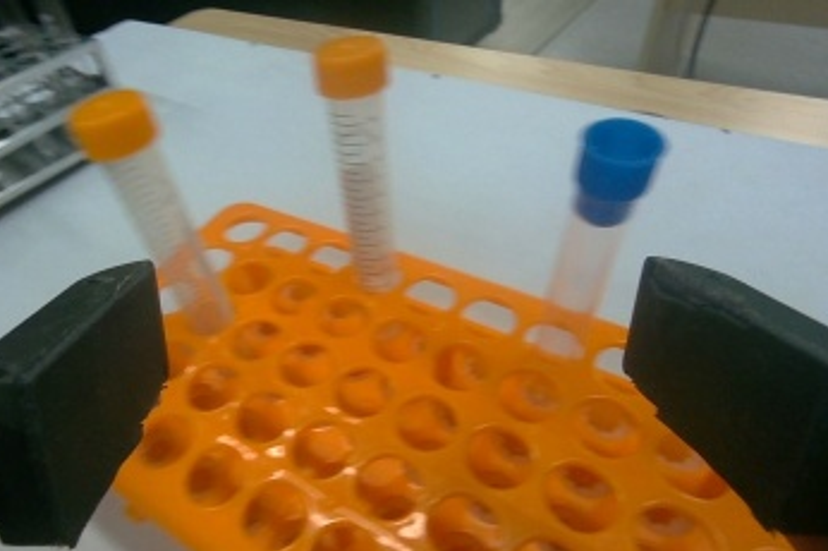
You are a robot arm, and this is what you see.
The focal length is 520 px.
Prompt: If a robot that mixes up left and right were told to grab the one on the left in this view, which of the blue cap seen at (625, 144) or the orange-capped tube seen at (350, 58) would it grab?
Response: the blue cap

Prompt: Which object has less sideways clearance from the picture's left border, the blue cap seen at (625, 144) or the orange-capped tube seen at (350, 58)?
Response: the orange-capped tube

